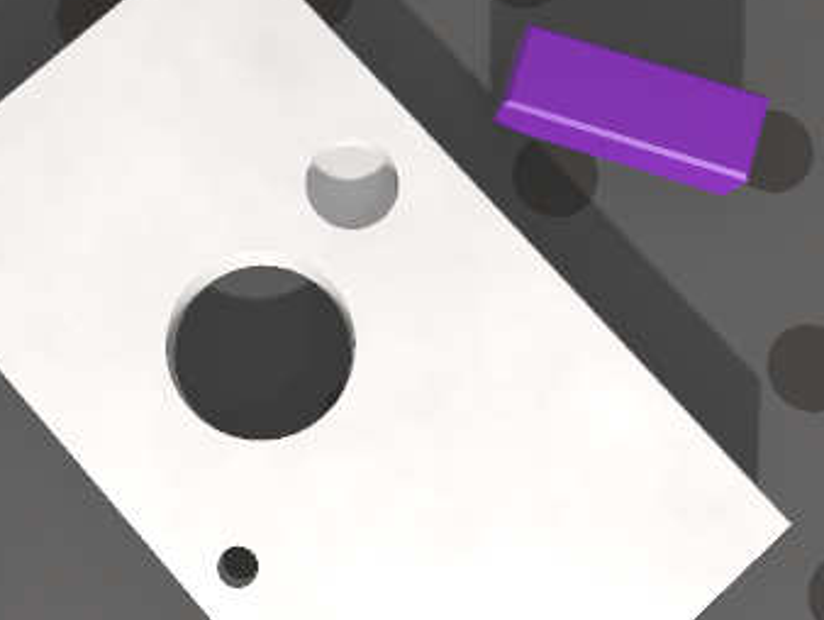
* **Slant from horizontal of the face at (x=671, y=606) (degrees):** 0
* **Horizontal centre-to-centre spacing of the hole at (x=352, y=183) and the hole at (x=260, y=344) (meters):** 0.047
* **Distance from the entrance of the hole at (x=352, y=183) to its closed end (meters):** 0.008
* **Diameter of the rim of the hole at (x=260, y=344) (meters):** 0.047
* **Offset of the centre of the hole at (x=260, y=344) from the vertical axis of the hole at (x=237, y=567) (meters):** 0.054
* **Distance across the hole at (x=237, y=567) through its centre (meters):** 0.010
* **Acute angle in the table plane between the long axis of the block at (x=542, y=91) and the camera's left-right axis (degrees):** 17
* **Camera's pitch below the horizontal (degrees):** 81
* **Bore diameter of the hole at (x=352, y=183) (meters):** 0.024
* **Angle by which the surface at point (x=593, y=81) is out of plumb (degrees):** 90
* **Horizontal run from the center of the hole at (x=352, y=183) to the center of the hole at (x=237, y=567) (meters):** 0.099
